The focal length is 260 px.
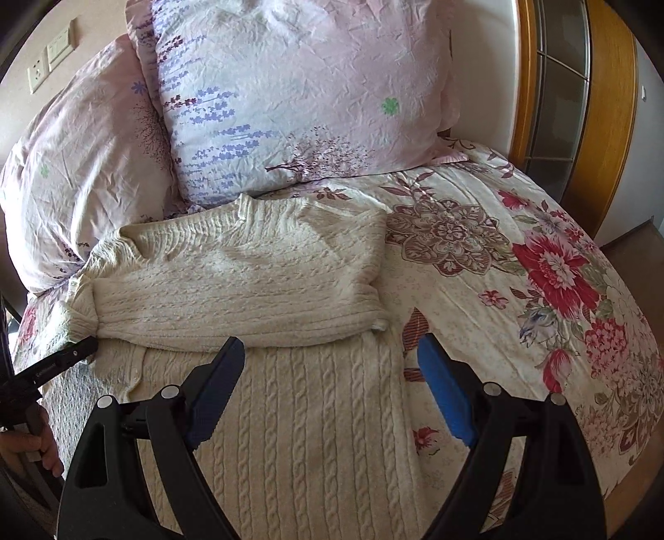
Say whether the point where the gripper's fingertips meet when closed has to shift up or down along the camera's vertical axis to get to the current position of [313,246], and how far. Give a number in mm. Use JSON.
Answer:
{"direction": "up", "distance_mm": 60}

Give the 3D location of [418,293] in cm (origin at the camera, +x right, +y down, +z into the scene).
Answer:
(7.4, 2.0, 21.0)

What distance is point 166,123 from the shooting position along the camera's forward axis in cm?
25.9

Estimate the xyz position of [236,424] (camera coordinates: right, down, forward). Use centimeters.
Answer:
(-6.7, 10.8, 14.7)

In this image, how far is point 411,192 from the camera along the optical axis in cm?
31.7

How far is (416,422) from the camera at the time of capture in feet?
0.46

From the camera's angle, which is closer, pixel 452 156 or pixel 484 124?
pixel 452 156

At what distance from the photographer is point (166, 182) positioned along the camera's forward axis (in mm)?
299

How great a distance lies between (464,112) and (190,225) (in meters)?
0.54

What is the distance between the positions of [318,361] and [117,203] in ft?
1.12

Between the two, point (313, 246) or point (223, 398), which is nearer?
point (223, 398)

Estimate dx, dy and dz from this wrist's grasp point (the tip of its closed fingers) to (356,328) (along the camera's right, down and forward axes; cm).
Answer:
(1.7, 0.4, 4.8)

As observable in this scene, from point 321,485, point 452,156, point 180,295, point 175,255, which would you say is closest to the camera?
point 321,485

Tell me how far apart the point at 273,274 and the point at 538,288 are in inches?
10.46

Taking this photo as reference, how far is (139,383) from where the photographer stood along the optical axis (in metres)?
0.17

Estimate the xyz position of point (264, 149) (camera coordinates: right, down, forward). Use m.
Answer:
(-0.083, -0.149, 0.284)

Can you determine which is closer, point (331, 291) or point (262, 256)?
point (331, 291)

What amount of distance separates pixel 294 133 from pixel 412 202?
16.9 cm

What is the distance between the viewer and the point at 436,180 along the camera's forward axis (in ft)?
1.10

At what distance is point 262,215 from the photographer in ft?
1.01

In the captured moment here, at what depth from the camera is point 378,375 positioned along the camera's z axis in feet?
0.52

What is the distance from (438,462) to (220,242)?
0.31 metres

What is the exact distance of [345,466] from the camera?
122 mm

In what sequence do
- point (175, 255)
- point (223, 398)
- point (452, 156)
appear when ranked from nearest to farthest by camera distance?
point (223, 398)
point (175, 255)
point (452, 156)

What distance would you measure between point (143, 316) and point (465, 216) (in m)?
0.39

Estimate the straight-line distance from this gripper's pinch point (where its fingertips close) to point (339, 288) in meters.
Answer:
0.08

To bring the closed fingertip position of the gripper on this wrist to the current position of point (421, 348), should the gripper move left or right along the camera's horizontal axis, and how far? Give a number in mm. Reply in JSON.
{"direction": "right", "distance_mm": 39}
